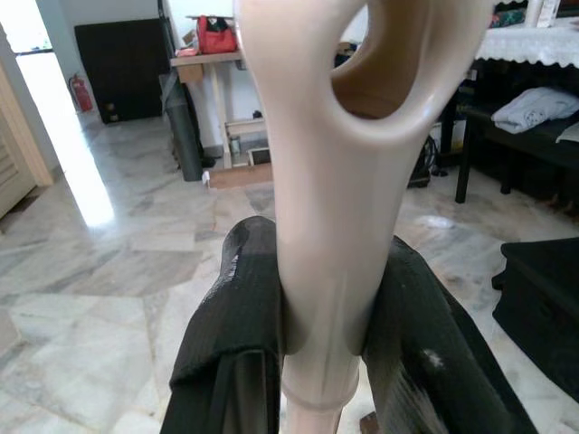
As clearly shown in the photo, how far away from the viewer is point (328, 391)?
9.5cm

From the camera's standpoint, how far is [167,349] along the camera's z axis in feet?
3.60

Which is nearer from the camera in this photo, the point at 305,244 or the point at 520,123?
the point at 305,244

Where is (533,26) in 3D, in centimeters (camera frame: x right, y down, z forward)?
(83.7, -65.5, 127.2)

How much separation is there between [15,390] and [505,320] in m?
1.37

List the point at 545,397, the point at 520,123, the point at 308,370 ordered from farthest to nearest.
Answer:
the point at 520,123 → the point at 545,397 → the point at 308,370

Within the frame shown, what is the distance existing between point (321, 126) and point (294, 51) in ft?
0.04

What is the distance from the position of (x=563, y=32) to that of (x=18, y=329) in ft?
6.59

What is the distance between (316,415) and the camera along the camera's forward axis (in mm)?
104

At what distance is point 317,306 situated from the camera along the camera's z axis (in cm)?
7.0

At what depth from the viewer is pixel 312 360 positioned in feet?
0.27

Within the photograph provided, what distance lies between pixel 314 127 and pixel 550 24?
5.145 feet

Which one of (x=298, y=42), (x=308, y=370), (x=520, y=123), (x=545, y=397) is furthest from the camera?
(x=520, y=123)

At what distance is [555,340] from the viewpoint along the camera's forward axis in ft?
2.81

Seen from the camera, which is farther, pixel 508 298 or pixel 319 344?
pixel 508 298

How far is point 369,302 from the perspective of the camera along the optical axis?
0.238 feet

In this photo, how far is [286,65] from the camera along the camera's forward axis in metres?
0.06

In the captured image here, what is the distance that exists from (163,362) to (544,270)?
1042mm

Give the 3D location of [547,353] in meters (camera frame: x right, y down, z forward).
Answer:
(0.618, 0.334, 0.886)

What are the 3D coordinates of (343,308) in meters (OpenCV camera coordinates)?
(0.010, 0.018, 0.071)

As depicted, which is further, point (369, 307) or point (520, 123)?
point (520, 123)

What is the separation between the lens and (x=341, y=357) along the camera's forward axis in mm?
83
